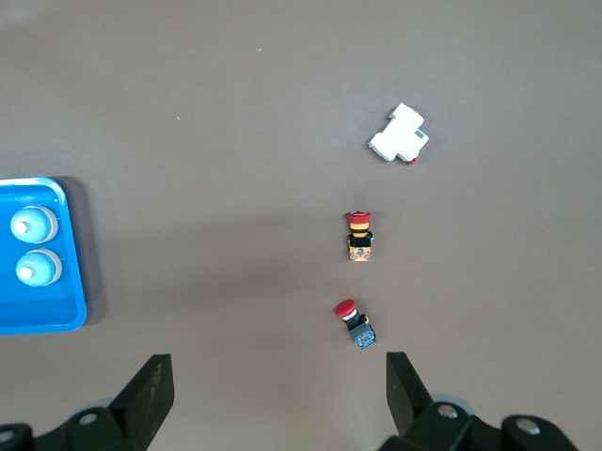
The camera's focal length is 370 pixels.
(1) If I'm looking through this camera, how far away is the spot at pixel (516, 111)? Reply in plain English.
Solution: The distance from the camera to the spot at pixel (516, 111) comes out to 0.556 m.
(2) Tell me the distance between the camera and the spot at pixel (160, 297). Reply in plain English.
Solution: The range from the camera to the spot at pixel (160, 297) is 0.632 m.
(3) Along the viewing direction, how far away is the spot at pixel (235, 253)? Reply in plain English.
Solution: From the viewpoint of this photo, the spot at pixel (235, 253) is 0.613 m away.
